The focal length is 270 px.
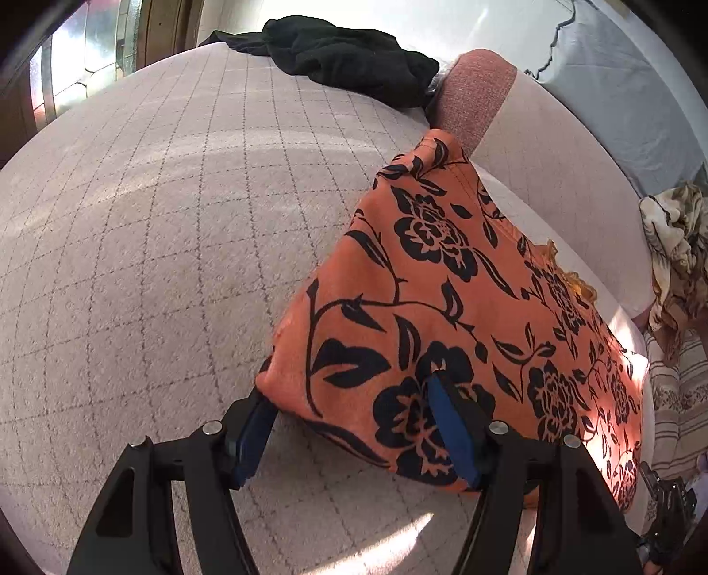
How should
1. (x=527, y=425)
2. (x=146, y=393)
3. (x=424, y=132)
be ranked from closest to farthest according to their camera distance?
(x=146, y=393), (x=527, y=425), (x=424, y=132)

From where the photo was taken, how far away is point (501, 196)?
324 millimetres

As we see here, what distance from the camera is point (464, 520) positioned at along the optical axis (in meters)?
0.112

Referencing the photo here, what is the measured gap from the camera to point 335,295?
0.110 m

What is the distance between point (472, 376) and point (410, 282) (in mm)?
59

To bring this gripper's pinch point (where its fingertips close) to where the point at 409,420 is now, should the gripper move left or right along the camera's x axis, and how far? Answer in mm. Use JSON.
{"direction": "right", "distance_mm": 23}

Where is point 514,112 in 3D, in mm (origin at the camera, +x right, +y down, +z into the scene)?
(267, -316, 305)

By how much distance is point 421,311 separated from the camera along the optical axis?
0.421 ft

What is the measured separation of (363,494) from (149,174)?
0.809ft

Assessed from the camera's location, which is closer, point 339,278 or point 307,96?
point 339,278

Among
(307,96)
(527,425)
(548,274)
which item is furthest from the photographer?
(307,96)

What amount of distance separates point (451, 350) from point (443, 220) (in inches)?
3.64

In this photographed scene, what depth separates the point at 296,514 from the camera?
0.301ft

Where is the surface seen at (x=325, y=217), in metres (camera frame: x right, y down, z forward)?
(-0.019, -0.058, 0.176)

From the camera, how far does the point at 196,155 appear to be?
0.165m

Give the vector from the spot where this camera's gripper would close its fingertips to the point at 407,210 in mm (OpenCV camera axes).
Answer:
(34, -93, 28)

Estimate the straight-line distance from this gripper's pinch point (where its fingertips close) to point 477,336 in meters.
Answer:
0.072

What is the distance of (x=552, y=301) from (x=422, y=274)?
0.507ft

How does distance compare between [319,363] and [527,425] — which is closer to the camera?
[319,363]

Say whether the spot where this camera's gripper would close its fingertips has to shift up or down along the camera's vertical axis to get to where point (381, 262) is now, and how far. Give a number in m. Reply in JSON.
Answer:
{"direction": "up", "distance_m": 0.055}

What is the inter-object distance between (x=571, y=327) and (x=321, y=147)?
0.953ft

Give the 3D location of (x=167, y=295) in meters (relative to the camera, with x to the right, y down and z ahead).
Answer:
(-0.094, -0.004, 0.115)

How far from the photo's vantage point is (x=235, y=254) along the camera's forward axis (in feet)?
0.459

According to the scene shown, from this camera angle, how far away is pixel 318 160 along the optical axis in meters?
0.206

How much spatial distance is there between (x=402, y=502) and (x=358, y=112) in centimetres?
38.3

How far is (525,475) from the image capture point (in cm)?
5.1

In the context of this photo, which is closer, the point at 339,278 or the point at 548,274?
the point at 339,278
